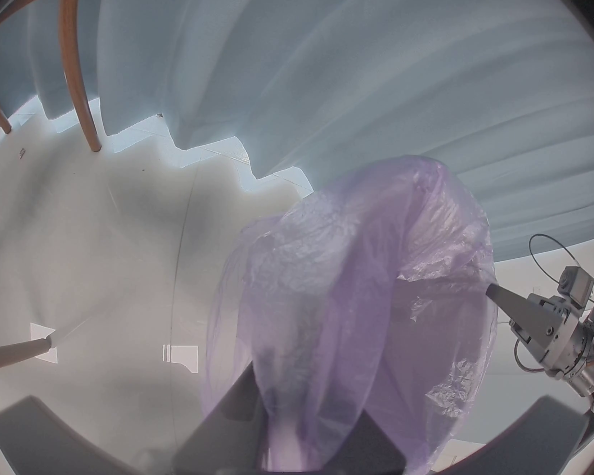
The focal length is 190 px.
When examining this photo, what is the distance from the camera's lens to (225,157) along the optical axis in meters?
0.470

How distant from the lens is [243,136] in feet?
1.467

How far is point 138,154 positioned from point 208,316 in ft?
1.348

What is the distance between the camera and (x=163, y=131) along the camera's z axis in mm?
371

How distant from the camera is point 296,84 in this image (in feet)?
1.032

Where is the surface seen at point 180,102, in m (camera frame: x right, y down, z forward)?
(-0.216, -0.265, 0.275)

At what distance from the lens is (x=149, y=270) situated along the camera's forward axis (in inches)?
12.09

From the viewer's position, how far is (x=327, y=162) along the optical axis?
55.2 centimetres

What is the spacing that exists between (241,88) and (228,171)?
0.727 feet

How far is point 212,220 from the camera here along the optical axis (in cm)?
41.6

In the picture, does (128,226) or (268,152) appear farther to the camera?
(268,152)

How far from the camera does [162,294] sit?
1.024 ft

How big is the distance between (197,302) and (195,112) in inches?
15.07

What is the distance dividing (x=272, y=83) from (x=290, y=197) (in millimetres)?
339

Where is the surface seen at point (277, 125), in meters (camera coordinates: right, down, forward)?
(-0.041, -0.256, 0.391)

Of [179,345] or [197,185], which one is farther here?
[197,185]

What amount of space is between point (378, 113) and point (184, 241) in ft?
1.687

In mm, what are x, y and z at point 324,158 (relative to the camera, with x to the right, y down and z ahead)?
(83, -235, 532)

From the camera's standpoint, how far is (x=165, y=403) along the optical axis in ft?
0.851

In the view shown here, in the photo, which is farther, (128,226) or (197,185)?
(197,185)

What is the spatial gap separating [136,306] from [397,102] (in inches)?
26.96
